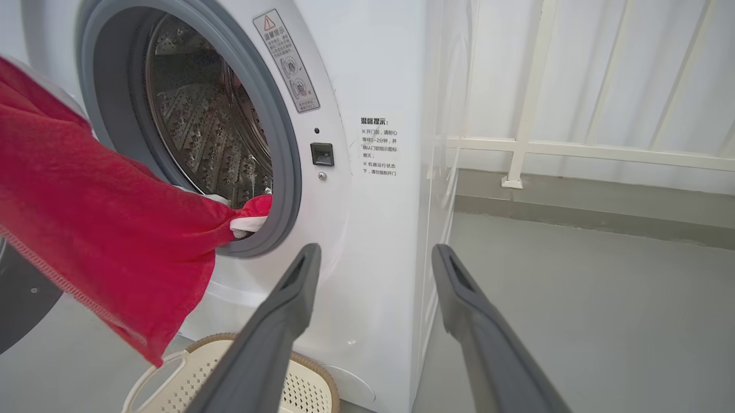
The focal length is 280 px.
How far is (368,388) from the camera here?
41.4 centimetres

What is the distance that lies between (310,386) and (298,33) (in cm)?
46.7

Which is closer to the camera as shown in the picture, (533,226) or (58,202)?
(58,202)

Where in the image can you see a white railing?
(573,147)

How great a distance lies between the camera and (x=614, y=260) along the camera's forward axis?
777mm

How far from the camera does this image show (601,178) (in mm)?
1030

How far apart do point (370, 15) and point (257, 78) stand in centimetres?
12.5

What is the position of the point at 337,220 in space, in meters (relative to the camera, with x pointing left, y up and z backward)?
(0.029, -0.016, -0.301)

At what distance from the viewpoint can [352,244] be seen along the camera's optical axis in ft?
0.939

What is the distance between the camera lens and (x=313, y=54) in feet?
0.723

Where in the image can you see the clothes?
(86, 229)

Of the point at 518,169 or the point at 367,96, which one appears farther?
the point at 518,169

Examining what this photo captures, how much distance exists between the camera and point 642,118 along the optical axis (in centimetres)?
86.9

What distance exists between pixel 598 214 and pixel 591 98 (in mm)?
385

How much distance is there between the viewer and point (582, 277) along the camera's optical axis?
0.729m

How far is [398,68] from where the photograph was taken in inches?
7.52

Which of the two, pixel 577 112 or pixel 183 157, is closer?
pixel 183 157

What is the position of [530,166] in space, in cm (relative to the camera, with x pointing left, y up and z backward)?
(-65.9, 15.6, -109.5)

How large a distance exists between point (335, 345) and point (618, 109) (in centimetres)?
113.0
